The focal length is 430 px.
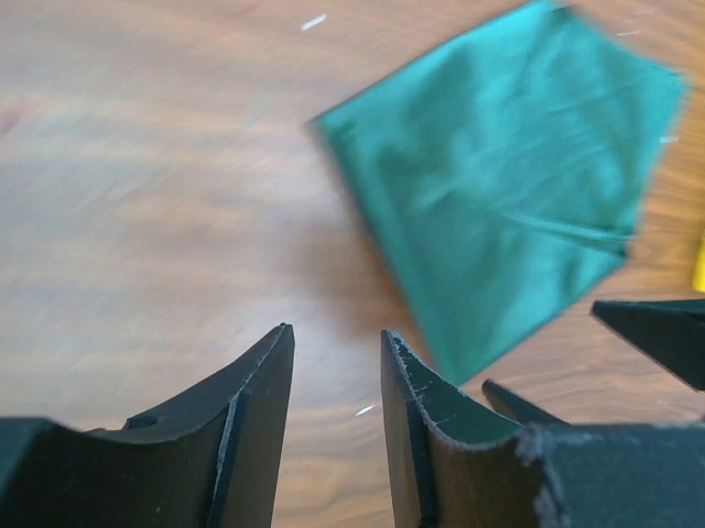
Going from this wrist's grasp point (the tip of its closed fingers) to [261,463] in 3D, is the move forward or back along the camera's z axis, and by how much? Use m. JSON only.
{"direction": "back", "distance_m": 0.050}

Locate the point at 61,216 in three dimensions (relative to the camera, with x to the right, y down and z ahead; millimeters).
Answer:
(-166, -29, 236)

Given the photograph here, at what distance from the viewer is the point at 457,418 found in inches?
3.00

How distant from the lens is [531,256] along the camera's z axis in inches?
14.27

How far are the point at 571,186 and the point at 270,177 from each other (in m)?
0.26

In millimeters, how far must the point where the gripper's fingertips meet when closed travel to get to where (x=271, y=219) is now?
151

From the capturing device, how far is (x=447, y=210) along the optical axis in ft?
1.05

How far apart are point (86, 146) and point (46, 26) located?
6.1 cm

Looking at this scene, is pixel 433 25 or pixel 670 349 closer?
pixel 670 349

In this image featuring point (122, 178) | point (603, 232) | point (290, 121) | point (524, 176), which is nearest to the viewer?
point (122, 178)

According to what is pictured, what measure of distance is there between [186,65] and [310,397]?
0.753 feet

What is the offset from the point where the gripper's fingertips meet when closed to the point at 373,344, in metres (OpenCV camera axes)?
(0.019, 0.033, 0.174)

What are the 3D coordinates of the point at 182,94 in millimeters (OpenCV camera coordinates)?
(-104, -102, 249)

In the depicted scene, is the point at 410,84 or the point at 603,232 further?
the point at 603,232

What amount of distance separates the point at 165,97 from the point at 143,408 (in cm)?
19.0

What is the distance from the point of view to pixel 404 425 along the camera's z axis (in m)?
0.08

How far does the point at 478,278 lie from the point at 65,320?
28.1 centimetres

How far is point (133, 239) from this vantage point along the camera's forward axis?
25.1 centimetres

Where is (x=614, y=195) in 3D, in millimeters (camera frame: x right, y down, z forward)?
(232, -66, 388)

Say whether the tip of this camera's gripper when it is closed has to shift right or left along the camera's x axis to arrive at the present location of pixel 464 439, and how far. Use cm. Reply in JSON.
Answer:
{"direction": "right", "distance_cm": 2.3}

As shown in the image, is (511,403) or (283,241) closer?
(511,403)

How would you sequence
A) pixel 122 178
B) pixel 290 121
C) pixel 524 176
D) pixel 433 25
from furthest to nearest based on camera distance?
pixel 524 176 → pixel 433 25 → pixel 290 121 → pixel 122 178

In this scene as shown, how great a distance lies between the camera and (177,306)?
0.27 m

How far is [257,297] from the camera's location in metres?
0.28

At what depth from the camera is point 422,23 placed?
297 millimetres

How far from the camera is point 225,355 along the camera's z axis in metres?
0.28

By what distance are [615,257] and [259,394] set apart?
404 mm
